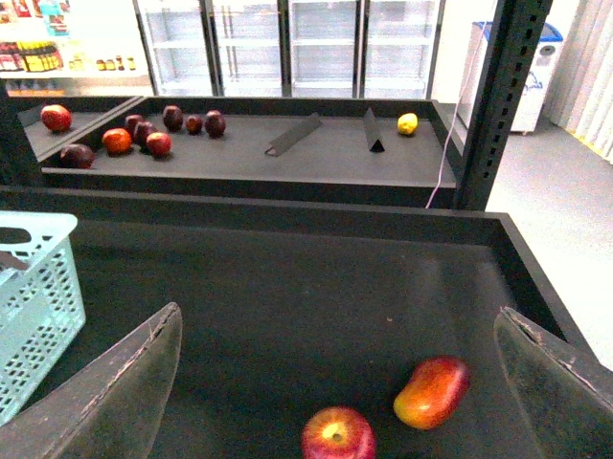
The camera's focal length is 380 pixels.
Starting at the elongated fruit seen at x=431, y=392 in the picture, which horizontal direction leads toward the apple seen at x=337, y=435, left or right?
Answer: left
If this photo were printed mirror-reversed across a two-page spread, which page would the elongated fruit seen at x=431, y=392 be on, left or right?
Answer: left
